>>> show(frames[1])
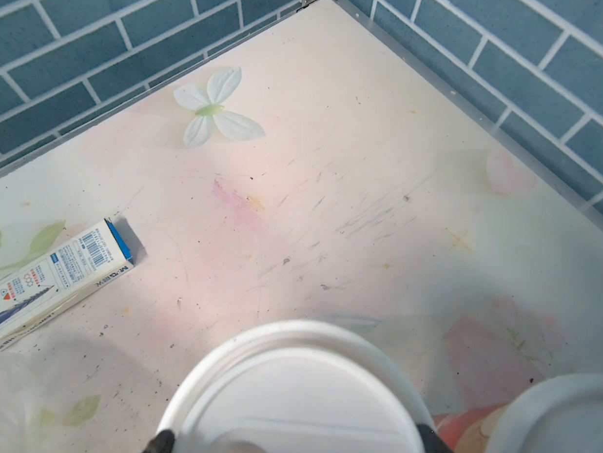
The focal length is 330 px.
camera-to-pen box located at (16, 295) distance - 26 cm
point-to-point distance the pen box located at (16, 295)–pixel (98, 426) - 12 cm
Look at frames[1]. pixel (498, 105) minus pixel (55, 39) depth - 6 cm
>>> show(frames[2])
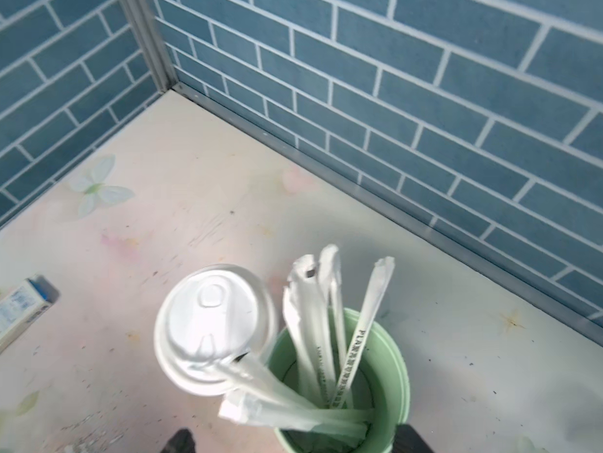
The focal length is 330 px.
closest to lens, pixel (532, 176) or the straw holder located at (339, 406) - The straw holder located at (339, 406)
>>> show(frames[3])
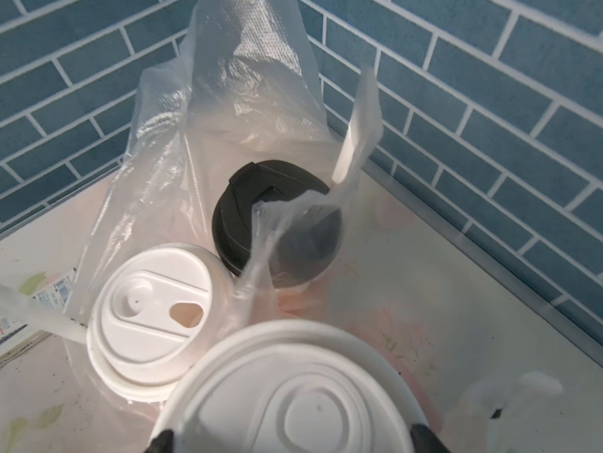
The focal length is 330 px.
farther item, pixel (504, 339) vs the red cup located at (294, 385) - Pixel (504, 339)
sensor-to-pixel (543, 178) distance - 33 cm
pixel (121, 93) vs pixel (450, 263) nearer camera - Pixel (450, 263)
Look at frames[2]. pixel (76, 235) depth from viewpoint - 48 cm
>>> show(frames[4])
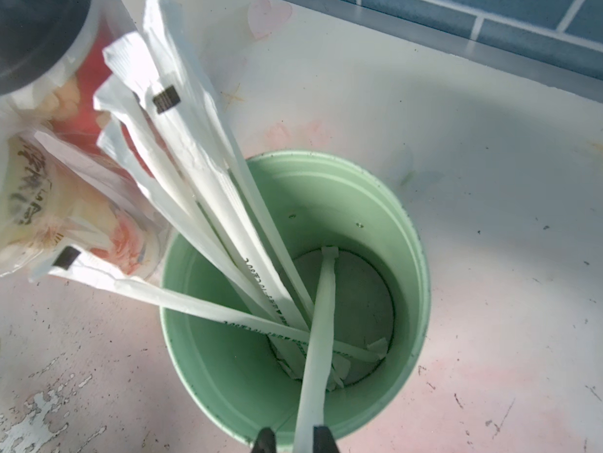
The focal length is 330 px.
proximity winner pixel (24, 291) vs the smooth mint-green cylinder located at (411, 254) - The smooth mint-green cylinder located at (411, 254)
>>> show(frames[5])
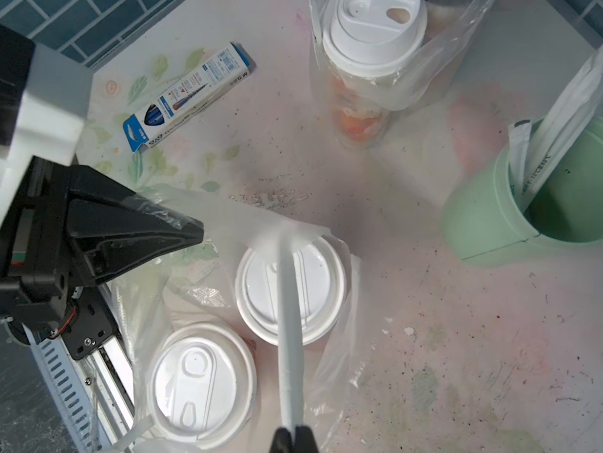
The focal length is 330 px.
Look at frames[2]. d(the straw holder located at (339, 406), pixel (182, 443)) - 24 cm
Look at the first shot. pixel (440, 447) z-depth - 8 cm
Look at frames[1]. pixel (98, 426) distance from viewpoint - 24 cm
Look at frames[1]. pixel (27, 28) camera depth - 31 cm
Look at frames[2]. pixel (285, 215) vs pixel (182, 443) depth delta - 41 cm
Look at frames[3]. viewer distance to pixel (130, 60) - 47 cm
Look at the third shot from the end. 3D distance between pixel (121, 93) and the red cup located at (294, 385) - 52 cm
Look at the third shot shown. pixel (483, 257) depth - 42 cm
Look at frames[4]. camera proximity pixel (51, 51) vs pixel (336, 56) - Pixel (51, 51)
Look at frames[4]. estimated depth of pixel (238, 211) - 13 cm
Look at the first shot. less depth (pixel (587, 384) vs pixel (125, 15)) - Pixel (587, 384)
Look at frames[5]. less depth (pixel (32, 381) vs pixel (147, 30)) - Pixel (32, 381)
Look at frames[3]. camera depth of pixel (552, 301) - 40 cm
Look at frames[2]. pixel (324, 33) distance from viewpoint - 40 cm
